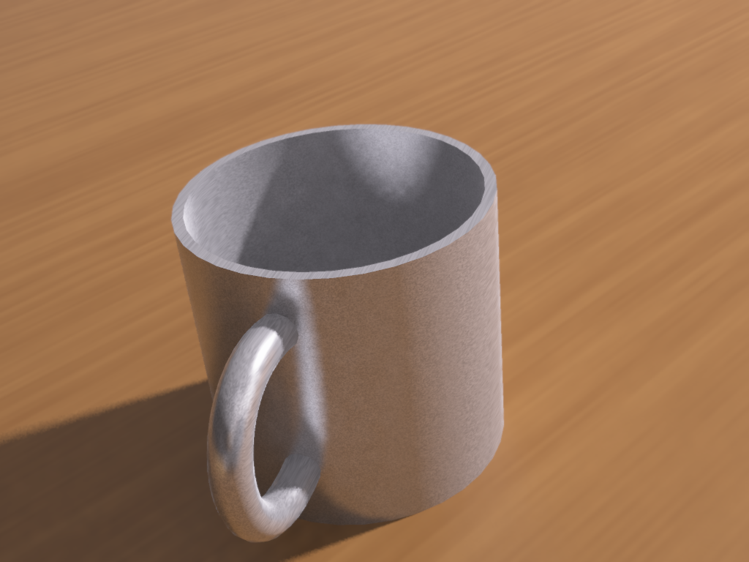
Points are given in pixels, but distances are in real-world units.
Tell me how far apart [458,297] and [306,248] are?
0.268 ft

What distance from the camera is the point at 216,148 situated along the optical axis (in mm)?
475

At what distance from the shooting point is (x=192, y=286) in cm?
24.8

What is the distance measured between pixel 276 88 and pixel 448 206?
0.269 m

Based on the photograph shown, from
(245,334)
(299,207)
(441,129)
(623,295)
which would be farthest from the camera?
(441,129)

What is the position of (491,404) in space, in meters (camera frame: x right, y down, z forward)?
(0.031, 0.033, 0.271)

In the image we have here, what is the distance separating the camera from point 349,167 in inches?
11.69

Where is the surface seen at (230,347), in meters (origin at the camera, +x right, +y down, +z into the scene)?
(-0.035, 0.016, 0.246)

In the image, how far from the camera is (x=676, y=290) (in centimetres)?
34.1

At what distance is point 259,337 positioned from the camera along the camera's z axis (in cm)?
22.1

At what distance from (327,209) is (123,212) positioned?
0.155 m

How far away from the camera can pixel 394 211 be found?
0.991ft

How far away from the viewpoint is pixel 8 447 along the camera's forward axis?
11.97 inches

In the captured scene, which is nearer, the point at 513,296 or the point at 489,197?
the point at 489,197

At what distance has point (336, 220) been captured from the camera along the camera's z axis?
307 millimetres

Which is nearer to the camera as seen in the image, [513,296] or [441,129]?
[513,296]

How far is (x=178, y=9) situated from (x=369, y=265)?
49.9 centimetres
